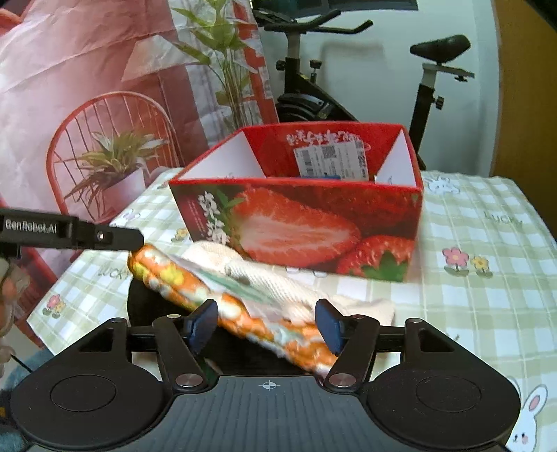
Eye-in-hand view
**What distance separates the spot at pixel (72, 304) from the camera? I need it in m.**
~0.364 m

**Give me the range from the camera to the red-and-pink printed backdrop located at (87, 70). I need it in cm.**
~43.3 cm

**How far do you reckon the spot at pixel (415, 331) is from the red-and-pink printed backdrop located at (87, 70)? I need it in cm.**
~79.2 cm

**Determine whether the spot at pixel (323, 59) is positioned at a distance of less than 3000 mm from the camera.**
Yep

